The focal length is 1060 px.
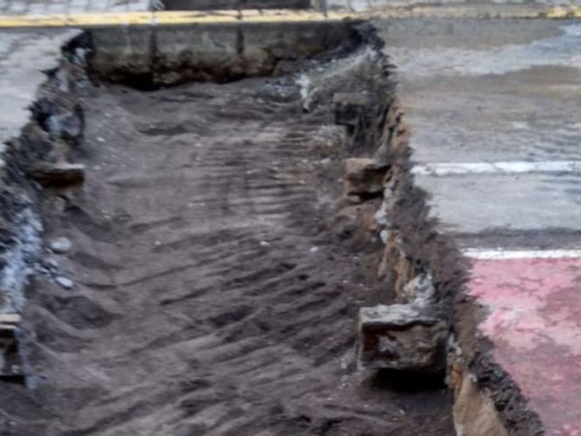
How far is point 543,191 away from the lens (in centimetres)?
554

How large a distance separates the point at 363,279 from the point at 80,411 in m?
1.86

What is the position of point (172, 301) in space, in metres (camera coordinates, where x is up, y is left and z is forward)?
(-0.45, 0.64, 5.75)

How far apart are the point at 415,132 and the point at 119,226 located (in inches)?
76.0

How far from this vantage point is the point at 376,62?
8.21 metres

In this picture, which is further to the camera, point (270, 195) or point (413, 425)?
point (270, 195)

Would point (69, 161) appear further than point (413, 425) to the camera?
Yes

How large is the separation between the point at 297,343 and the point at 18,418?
145 cm

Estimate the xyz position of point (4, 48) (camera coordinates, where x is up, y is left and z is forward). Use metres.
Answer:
(1.37, 2.30, 8.50)

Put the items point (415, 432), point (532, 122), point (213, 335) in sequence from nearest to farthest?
point (415, 432) < point (213, 335) < point (532, 122)

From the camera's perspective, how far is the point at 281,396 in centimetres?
482

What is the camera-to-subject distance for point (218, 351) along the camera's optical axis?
525 centimetres

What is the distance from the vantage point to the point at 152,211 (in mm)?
6876

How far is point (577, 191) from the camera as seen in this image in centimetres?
553

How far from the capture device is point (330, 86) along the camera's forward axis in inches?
336

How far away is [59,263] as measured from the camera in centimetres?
594

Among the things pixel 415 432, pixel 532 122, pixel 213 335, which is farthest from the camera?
pixel 532 122

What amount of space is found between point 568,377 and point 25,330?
2594 mm

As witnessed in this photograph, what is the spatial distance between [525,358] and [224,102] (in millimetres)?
5213

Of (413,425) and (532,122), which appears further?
(532,122)

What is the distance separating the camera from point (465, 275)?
4640 millimetres

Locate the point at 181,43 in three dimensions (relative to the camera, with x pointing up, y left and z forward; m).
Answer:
(1.51, 0.94, 9.18)

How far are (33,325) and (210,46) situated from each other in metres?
4.49
